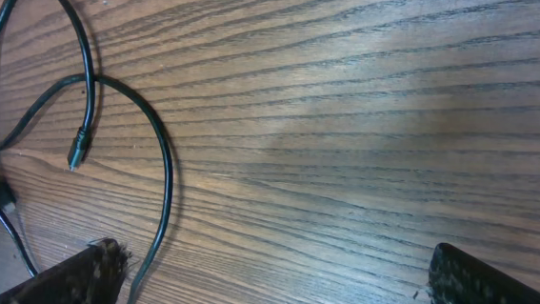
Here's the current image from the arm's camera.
the small plug at pixel [80, 145] left-right relation to gripper	left
forward gap from the gripper tips along the approach axis to the small plug at pixel [80, 145]	12.8 centimeters
